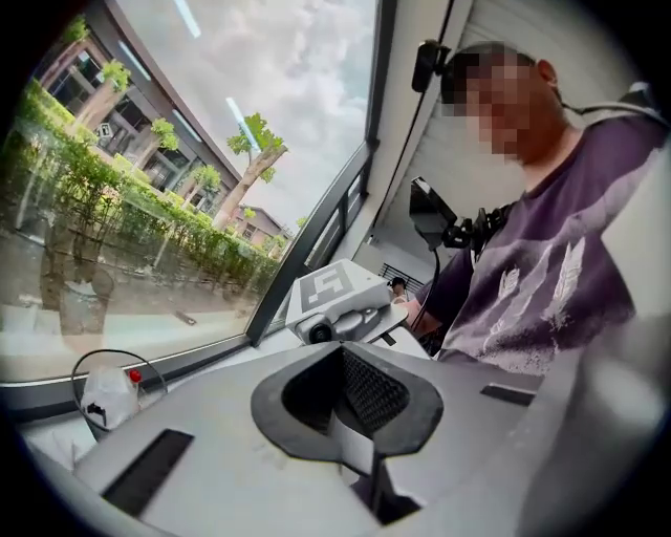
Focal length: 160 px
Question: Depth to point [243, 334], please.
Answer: 95.9 cm.

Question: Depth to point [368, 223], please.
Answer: 216.5 cm.

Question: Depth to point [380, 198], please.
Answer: 223.0 cm.

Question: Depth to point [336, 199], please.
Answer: 115.5 cm.

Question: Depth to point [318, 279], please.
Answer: 18.4 cm.

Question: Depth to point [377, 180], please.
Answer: 190.1 cm.

